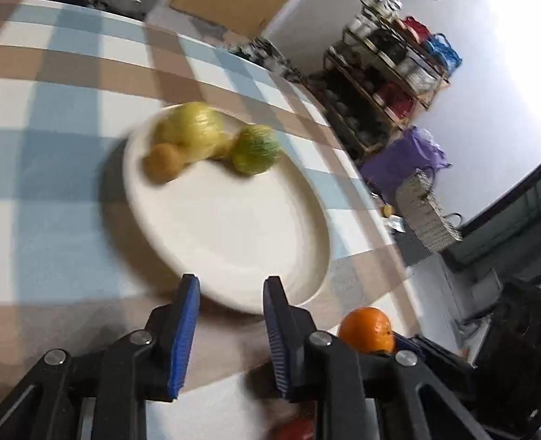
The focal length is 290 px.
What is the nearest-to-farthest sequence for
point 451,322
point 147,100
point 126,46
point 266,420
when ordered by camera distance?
point 266,420, point 147,100, point 126,46, point 451,322

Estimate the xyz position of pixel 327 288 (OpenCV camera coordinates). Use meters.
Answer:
(0.058, 0.068, 0.276)

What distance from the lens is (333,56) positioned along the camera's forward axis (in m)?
1.526

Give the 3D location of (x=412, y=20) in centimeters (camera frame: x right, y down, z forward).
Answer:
(90.3, -115.2, 124.2)

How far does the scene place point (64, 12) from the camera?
0.230 metres

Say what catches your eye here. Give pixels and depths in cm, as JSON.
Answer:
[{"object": "yellow fruit", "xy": [194, 131], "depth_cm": 20.0}, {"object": "plate", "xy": [229, 238], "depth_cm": 22.3}]

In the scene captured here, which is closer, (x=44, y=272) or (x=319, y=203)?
(x=44, y=272)

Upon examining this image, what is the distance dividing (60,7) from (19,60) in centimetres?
16.8

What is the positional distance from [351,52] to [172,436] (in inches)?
75.10

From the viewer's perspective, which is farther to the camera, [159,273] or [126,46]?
[126,46]

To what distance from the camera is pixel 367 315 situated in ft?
0.541

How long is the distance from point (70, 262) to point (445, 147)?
179.2 centimetres

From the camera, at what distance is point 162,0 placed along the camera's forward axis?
154.1 cm

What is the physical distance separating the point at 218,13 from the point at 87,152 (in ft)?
7.731

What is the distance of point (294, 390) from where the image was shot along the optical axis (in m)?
0.071

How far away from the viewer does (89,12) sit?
0.865 feet

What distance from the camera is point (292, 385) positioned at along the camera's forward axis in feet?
0.233

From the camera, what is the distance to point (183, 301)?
0.312 ft
